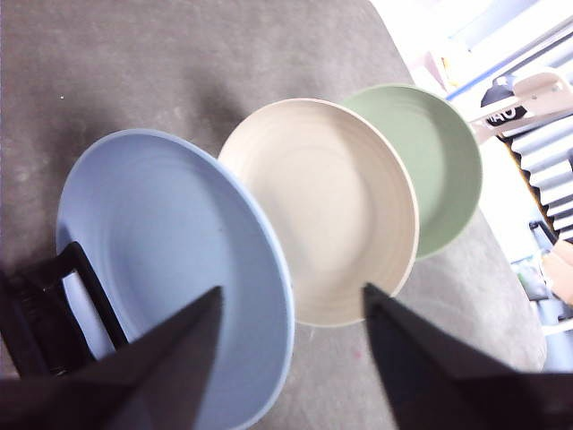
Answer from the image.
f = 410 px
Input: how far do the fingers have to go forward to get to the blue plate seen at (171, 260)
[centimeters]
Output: 14.6 cm
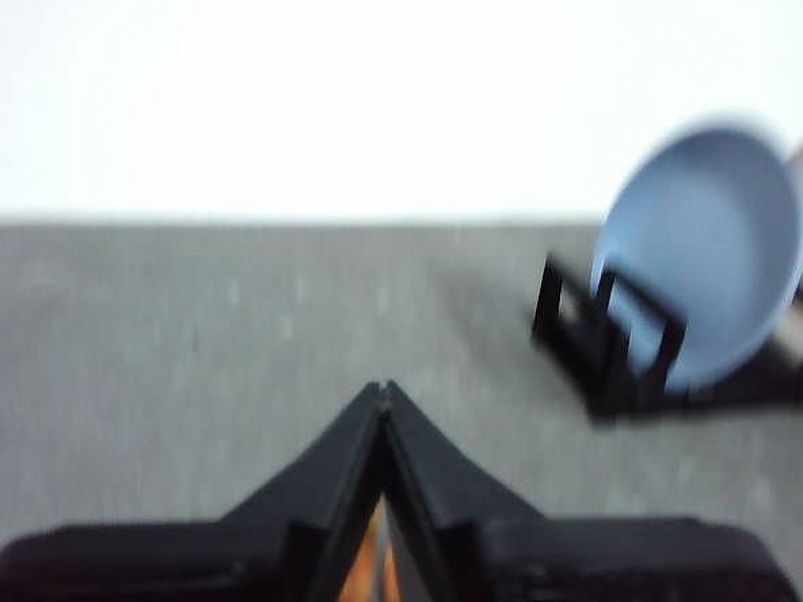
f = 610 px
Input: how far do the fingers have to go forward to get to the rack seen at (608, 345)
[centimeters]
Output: 28.3 cm
